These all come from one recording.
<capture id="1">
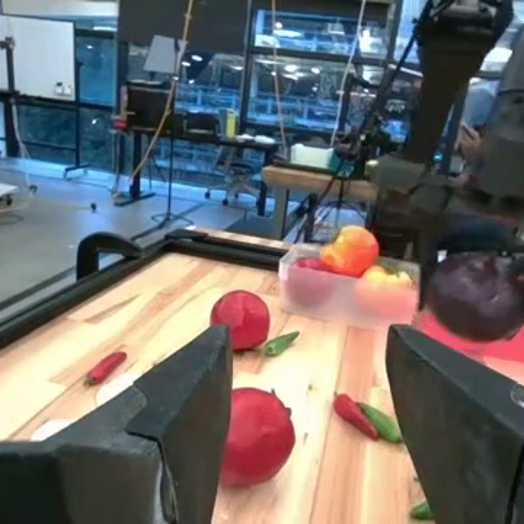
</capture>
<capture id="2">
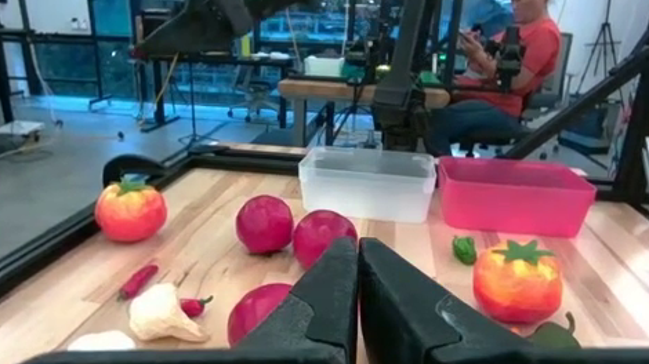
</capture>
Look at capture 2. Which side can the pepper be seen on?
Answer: left
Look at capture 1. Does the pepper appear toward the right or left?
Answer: right
